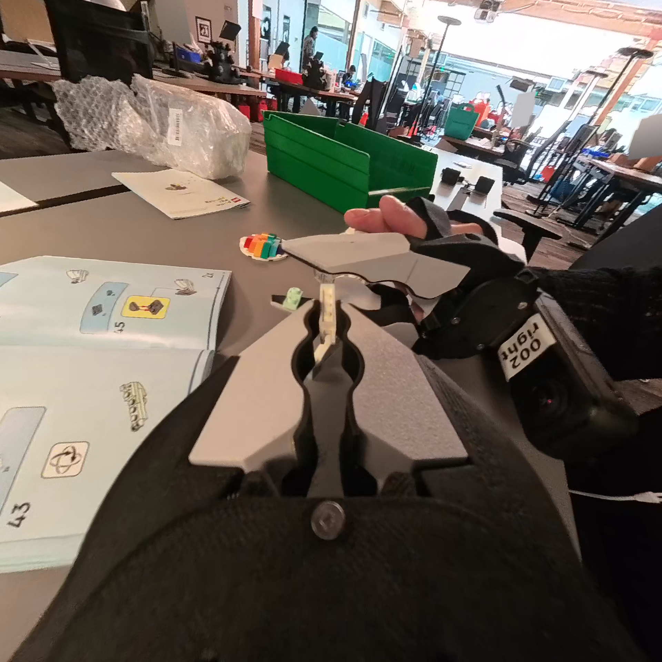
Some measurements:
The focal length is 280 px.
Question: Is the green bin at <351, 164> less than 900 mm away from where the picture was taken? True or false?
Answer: true

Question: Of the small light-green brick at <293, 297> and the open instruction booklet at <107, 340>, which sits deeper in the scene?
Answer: the open instruction booklet

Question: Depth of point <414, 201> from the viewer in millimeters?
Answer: 177 mm

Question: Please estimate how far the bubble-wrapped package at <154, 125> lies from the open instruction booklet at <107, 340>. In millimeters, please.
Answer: 478 mm

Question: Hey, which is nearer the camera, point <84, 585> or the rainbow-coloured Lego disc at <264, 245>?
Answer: point <84, 585>

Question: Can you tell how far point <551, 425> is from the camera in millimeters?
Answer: 137 mm

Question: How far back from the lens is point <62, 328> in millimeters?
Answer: 198 mm

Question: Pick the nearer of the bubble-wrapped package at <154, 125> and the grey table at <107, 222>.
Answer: the grey table

